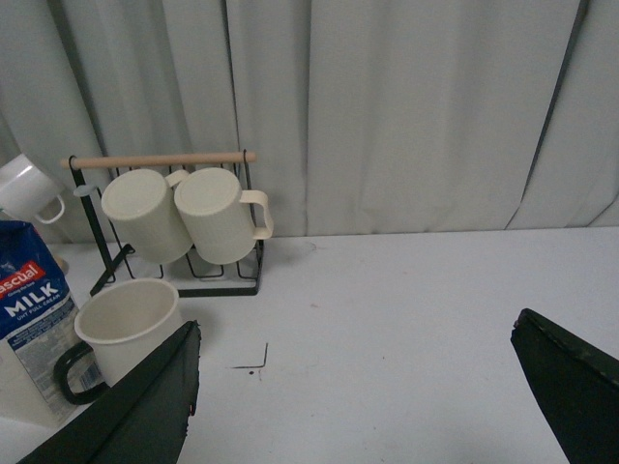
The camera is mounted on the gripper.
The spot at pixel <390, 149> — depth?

56.2 cm

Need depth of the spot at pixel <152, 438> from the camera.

7.5 cm

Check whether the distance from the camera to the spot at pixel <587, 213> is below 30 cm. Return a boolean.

false

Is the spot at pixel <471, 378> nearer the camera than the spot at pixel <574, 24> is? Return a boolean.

true

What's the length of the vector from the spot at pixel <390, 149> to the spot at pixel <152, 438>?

53.6 cm

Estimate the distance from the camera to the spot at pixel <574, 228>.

67.2 cm

